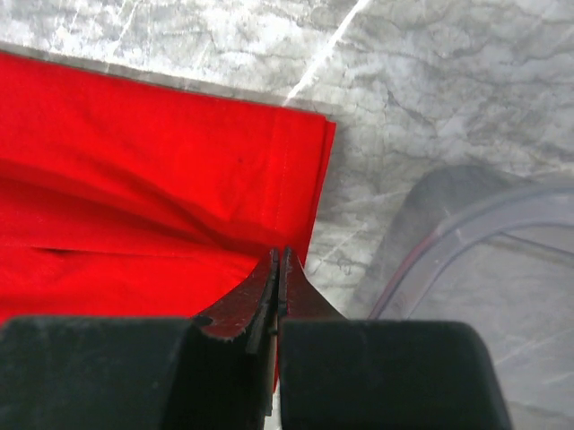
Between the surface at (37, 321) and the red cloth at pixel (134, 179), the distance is 16.1 centimetres.
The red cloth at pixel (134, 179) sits 18.2 centimetres from the camera.
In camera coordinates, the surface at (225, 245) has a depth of 19.7 centimetres.
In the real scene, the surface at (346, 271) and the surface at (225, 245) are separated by 7.5 centimetres, point to point.
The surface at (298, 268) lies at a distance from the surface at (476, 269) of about 14.0 centimetres.
